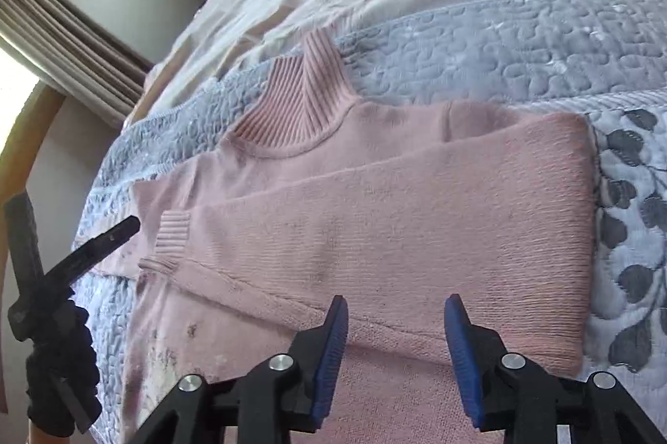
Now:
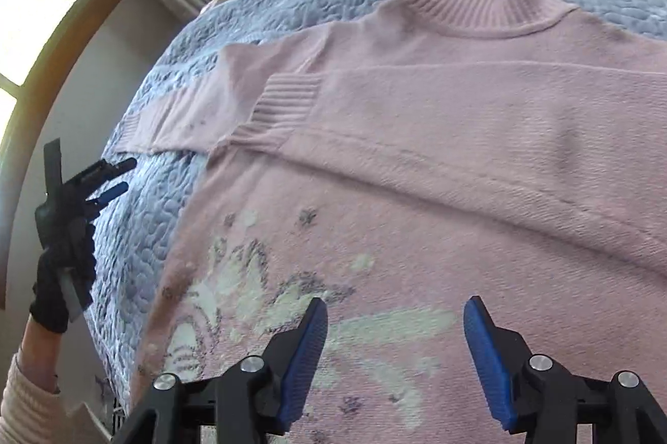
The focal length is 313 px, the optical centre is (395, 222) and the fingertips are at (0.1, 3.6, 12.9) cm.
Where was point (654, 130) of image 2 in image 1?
[404, 219]
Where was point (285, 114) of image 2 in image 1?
[173, 248]
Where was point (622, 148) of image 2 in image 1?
[370, 249]
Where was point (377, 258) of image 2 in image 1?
[227, 357]
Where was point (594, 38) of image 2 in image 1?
[369, 130]
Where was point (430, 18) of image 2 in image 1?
[255, 145]
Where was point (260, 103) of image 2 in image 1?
[159, 238]
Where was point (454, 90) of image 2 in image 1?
[264, 217]
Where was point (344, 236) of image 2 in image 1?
[211, 342]
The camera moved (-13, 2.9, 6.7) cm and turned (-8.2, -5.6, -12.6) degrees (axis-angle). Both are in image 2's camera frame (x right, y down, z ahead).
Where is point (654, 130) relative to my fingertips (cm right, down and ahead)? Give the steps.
Same point in image 1: (404, 219)
Lens distortion: too large to triangulate
Estimated depth: about 13.6 cm
Right of the camera: about 15.9 cm
Down from the camera: about -5.7 cm
From the fingertips = (right, down, depth) - fingertips = (15.9, -5.7, 13.6) - (0.1, 3.6, 12.9) = (15.8, -9.3, 0.7) cm
Would closing now pinch that exact spot? no
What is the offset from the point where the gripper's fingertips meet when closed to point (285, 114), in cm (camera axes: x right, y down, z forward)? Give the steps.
Same point in image 1: (173, 248)
Lens distortion: too large to triangulate
Estimated depth: about 26.4 cm
Right of the camera: about -10.1 cm
Down from the camera: about -10.0 cm
From the fingertips = (right, down, depth) - fingertips = (-10.1, -10.0, 26.4) - (0.1, 3.6, 12.9) = (-10.2, -13.6, 13.5) cm
Would closing now pinch that exact spot? no
